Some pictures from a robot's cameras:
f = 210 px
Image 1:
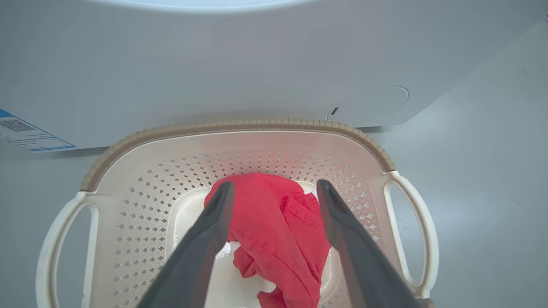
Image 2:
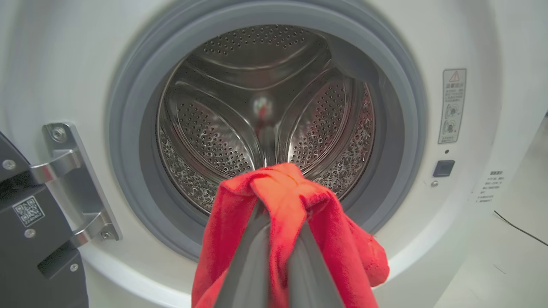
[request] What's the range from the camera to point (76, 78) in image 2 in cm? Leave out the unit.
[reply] 13.6
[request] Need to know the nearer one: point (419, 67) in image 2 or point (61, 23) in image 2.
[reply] point (61, 23) in image 2
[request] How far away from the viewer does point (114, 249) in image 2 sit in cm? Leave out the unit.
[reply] 21.1
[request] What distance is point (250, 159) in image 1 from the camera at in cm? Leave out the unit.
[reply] 23.7
